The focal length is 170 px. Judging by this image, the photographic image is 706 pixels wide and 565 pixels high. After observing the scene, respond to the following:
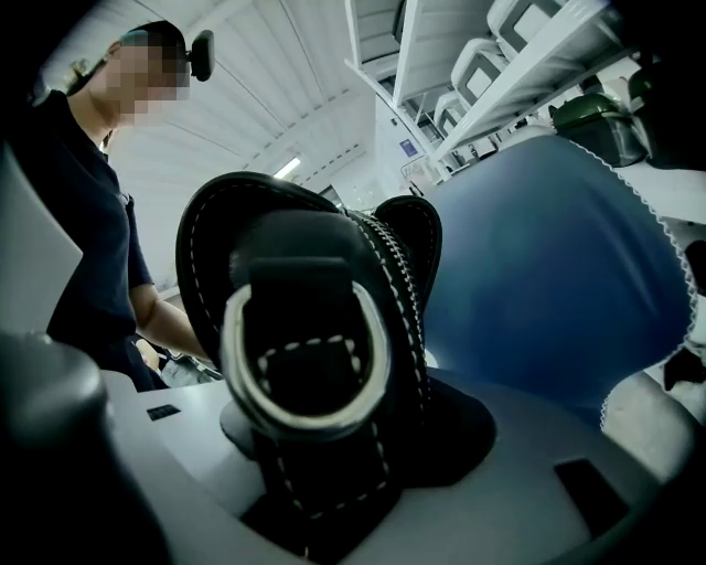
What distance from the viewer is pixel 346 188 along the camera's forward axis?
155.19 inches

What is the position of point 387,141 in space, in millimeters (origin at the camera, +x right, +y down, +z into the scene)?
(865, -3533, 3441)

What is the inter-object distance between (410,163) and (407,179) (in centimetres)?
40.7

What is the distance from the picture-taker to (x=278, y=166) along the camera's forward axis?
2.58 meters

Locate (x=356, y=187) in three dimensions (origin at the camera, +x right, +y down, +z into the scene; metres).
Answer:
(0.087, -2.395, 3.884)

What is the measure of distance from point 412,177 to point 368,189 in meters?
1.09

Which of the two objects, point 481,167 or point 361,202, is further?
point 361,202

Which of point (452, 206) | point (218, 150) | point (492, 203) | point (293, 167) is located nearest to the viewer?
point (492, 203)

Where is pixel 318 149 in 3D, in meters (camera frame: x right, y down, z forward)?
(-0.722, -2.723, 2.871)

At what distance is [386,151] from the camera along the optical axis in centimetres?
352.1

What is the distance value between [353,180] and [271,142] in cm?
224.8

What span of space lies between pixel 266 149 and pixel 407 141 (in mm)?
3317

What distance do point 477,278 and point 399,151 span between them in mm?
4692

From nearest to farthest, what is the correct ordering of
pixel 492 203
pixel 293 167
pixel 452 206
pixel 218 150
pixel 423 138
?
pixel 492 203 → pixel 452 206 → pixel 423 138 → pixel 218 150 → pixel 293 167

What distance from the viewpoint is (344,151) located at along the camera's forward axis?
3482 millimetres

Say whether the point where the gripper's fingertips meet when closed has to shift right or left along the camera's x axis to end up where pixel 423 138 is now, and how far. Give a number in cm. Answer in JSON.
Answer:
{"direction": "right", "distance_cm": 43.0}

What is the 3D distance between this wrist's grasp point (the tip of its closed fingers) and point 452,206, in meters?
0.26

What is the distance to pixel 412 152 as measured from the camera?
133.89 inches

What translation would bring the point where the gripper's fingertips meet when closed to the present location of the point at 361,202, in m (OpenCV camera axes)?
(0.204, -2.042, 3.837)

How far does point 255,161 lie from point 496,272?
3.38 meters

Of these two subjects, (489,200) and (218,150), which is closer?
(489,200)

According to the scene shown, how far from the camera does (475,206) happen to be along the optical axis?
187 mm

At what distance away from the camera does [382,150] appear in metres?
3.53

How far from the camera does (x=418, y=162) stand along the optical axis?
3.39 m

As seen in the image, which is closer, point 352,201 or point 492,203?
point 492,203

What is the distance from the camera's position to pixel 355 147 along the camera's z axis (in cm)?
353.2

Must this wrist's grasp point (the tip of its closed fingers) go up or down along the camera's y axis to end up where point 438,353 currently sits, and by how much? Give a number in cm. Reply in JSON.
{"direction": "down", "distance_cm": 10.5}
